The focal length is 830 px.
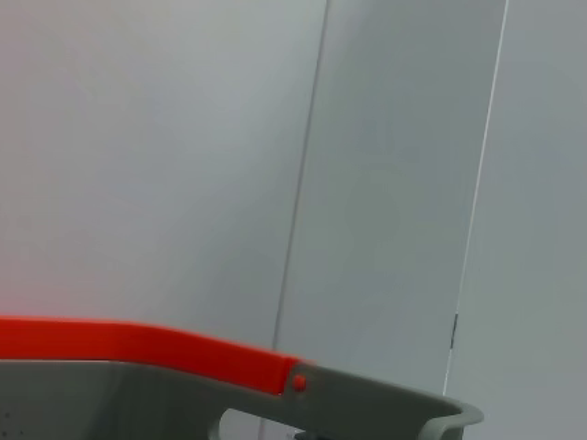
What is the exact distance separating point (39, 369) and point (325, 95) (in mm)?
345

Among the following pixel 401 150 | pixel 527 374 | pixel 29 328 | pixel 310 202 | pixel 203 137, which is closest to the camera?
pixel 29 328

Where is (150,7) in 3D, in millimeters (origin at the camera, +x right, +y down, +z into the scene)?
(-91, -135, 544)

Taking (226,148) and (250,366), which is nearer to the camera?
(250,366)

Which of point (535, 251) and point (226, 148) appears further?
point (535, 251)

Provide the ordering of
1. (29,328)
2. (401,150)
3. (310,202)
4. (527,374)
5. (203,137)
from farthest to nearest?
1. (527,374)
2. (401,150)
3. (310,202)
4. (203,137)
5. (29,328)

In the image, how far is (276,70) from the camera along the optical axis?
0.653 m

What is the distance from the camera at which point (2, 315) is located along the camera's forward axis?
466 millimetres

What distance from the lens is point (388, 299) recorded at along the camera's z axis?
2.787ft

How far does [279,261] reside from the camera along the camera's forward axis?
684 millimetres

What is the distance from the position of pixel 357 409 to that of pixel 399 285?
0.440 m

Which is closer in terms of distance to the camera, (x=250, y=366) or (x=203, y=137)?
(x=250, y=366)

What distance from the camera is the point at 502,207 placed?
99.3 centimetres

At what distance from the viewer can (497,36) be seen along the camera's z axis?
3.300ft

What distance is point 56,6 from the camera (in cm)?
48.9

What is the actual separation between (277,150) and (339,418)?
279mm

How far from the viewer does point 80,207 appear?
51.6 cm

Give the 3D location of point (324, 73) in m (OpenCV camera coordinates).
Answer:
(0.026, -0.123, 0.705)

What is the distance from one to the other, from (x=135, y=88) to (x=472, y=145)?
54.4 centimetres

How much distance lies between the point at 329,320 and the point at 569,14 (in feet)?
1.597

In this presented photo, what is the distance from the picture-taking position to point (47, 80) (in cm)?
48.8

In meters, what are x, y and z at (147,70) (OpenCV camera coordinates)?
(-0.094, -0.096, 0.547)

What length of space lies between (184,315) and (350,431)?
20.0 cm
